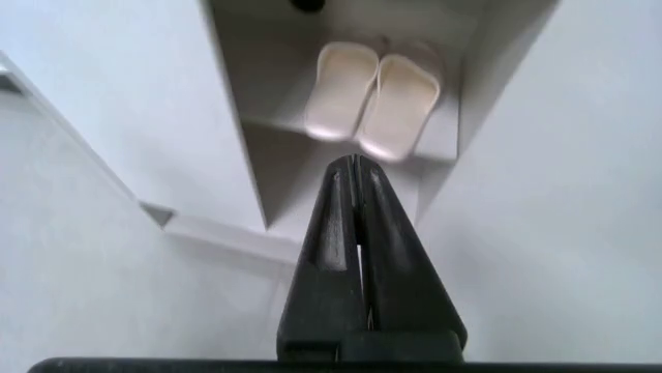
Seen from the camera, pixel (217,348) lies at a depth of 52.6 centimetres.
